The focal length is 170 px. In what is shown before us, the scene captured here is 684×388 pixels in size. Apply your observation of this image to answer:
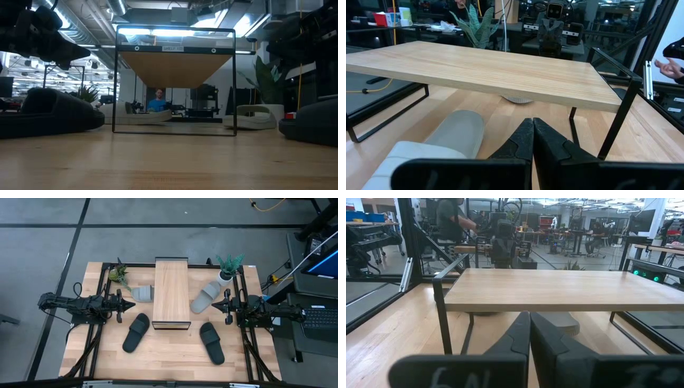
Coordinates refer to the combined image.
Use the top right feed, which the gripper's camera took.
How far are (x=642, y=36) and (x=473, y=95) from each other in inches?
24.89

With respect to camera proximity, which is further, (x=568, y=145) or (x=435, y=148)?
(x=435, y=148)

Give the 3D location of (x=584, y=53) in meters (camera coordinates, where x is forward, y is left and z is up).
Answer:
(0.967, -0.391, 0.234)

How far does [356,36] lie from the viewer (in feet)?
11.271

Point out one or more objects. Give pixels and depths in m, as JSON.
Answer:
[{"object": "grey slide", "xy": [451, 131], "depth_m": 0.311}]

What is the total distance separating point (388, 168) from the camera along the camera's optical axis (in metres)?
0.199

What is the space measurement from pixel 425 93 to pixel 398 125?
148mm

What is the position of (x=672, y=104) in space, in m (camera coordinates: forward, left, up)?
(0.682, -0.637, -0.041)

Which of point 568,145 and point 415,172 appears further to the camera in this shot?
point 568,145

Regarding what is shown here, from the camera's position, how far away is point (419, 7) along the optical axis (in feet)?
8.721

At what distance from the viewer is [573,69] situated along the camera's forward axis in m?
0.310

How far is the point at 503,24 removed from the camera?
1077mm

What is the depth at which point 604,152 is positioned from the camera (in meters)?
0.224

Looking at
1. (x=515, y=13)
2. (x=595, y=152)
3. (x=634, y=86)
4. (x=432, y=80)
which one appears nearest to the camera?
(x=634, y=86)

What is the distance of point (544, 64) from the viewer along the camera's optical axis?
0.326 m

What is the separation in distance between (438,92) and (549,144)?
19.76 inches

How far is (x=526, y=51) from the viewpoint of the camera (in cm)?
101.0
